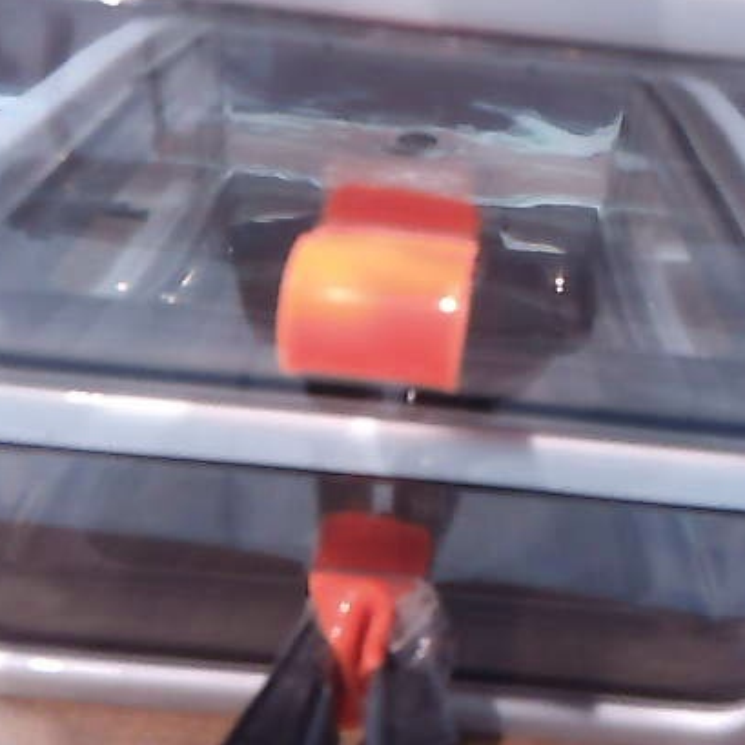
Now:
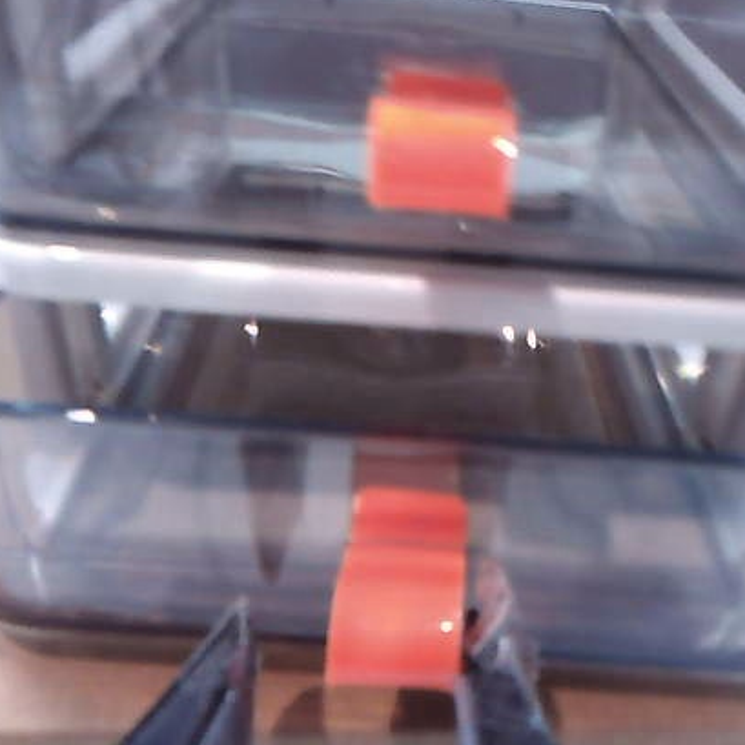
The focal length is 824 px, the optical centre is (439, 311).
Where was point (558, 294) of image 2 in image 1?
[537, 444]
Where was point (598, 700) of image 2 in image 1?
out of view
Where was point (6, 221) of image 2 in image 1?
out of view
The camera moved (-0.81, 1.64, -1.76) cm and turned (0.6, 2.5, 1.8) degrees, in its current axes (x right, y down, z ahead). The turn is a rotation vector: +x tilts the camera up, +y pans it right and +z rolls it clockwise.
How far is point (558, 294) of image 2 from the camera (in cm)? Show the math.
Same point in image 1: (537, 444)
Lens distortion: small
Without the rotation = (537, 444) rotated by (-0.6, -2.5, -1.8) degrees = (505, 450)
Shift in y = 450 - 294 = 156 px
Pixels from centre = 450 - 311 = 139 px
Depth = (focal length * move down - pixels from centre * move ahead) / shift = (824 * 1.64 - 139 * (-1.76)) / 156 = (1351.36 - (-244.64)) / 156 = 1596 / 156 = 10.2 cm
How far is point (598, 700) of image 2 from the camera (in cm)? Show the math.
Same point in image 1: out of view, so can't triangulate
Depth by eye ≈ 12.7 cm
